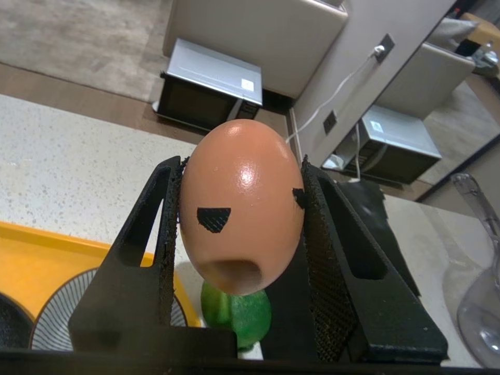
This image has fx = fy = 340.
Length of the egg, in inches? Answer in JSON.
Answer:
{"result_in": 2.2}
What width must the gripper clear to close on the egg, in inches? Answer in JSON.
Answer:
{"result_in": 1.5}
